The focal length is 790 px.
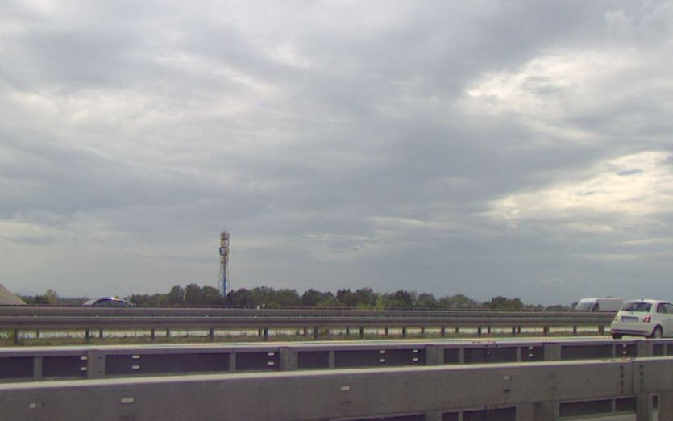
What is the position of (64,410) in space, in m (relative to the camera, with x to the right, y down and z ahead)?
(-3.17, 2.23, 8.76)

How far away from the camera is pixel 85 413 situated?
8678mm

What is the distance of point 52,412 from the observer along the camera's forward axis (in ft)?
28.3

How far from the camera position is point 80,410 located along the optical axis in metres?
8.85

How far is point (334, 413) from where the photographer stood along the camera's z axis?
11.0 ft

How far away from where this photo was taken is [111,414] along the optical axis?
8744 mm

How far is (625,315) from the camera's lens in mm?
29720

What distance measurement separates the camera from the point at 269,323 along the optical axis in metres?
27.5

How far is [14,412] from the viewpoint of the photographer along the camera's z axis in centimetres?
847

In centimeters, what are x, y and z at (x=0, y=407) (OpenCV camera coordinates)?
(-397, 223, 876)

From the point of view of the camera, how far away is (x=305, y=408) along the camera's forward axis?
315cm
